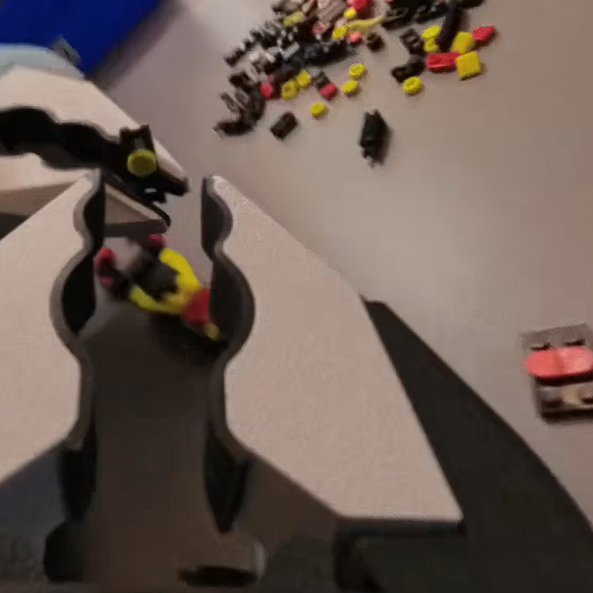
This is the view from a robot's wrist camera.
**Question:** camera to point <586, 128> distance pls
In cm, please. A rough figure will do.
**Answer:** 22

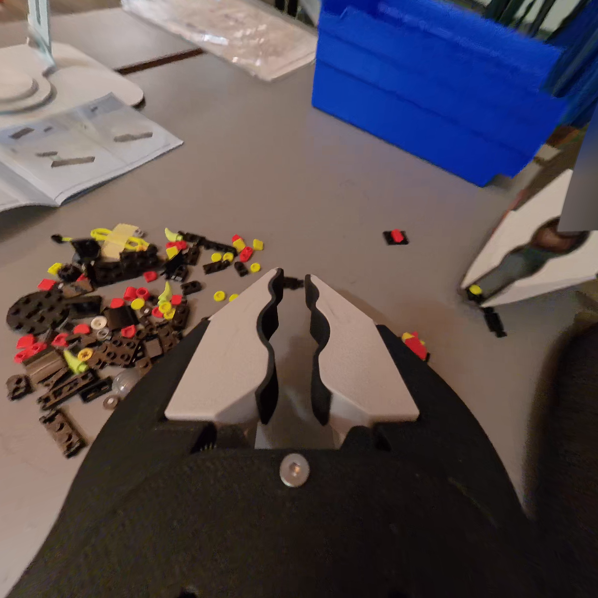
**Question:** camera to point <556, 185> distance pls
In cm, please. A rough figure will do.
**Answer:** 18

